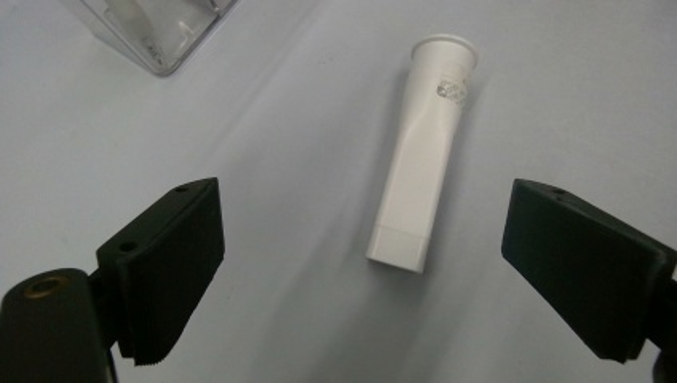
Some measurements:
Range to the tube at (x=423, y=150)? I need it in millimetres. 134 mm
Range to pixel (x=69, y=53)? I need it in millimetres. 178 mm
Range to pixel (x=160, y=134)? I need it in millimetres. 161 mm
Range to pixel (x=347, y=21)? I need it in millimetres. 170 mm
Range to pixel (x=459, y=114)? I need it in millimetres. 138 mm
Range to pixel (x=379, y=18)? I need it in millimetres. 170 mm
